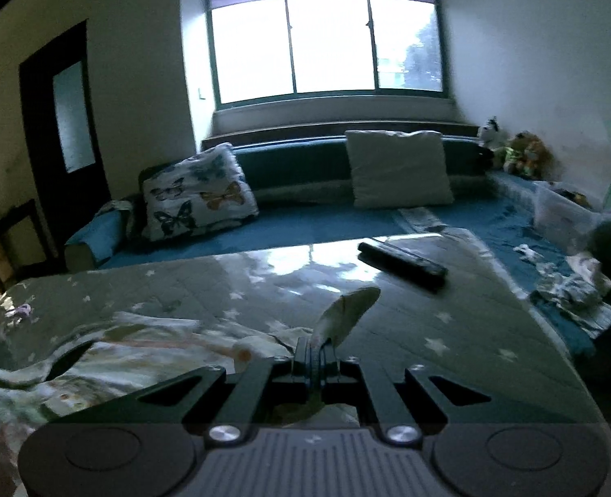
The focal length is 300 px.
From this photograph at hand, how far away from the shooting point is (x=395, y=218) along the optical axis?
1.510 m

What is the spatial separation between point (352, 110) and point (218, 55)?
1295 millimetres

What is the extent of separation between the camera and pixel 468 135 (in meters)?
2.005

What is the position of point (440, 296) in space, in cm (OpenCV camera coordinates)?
(18.9, 6.5, 38.9)

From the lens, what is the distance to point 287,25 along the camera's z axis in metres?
2.112

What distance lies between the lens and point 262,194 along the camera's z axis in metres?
1.820

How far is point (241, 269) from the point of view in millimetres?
518

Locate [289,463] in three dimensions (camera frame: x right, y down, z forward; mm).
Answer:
(-3, 39, 45)

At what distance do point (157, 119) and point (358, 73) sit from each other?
1695 mm

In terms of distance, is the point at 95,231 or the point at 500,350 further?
the point at 95,231

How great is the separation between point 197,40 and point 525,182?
97.10 inches

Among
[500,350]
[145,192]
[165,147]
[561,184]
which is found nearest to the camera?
[500,350]

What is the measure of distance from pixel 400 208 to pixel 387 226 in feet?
0.958

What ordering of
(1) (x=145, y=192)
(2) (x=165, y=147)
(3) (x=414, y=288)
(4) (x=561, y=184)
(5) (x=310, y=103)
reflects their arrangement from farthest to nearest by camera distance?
(5) (x=310, y=103), (2) (x=165, y=147), (1) (x=145, y=192), (4) (x=561, y=184), (3) (x=414, y=288)

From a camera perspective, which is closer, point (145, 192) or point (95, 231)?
point (95, 231)

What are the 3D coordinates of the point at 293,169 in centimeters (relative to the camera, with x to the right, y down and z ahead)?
(-7.2, -48.3, 179.4)

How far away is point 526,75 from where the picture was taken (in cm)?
122.9

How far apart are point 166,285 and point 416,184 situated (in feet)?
5.051

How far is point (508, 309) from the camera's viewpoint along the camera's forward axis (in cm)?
34.2

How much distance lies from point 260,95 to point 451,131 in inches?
63.96

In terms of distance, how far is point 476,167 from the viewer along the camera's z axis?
1.719 metres

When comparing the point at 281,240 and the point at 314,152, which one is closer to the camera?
the point at 281,240

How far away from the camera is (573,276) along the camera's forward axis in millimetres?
778
